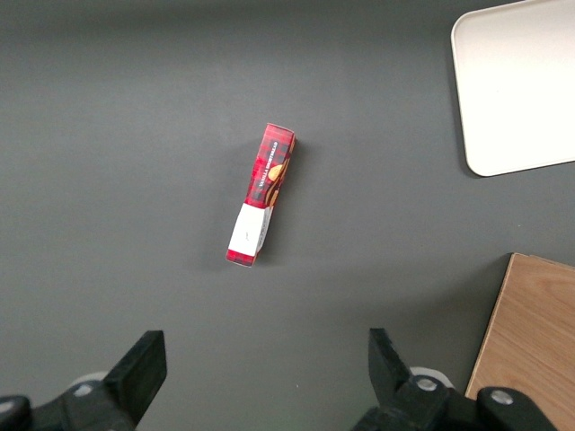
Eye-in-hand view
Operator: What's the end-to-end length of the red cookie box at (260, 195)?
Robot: 8.7 in
